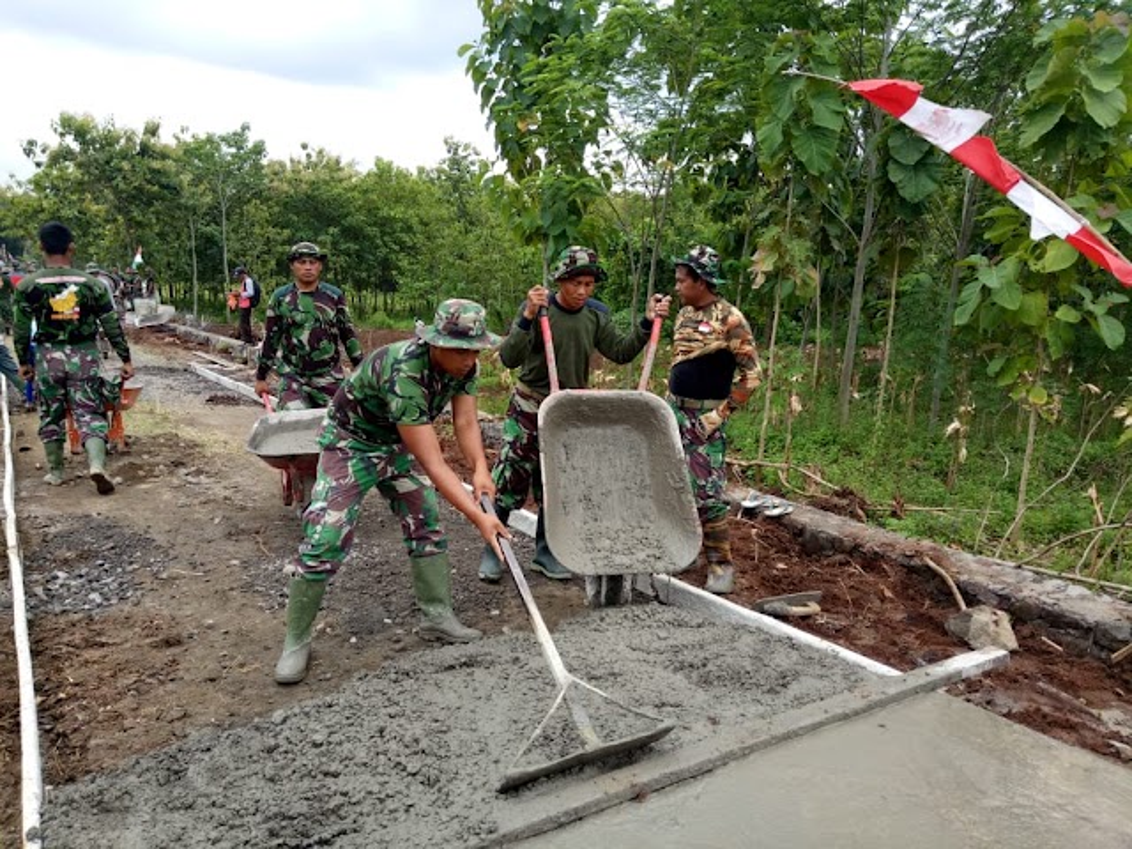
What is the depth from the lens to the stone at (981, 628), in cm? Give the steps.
Edges: (944, 625), (1013, 629)
Actual size across the view ≈ 30.0 cm
Size in pixels = √((1013 - 944)² + (629 - 625)²) = 69 px
Focal length ≈ 800 px
Distance = focal length · actual size / size in pixels = 800 · 30.0 / 69 = 347.8 cm
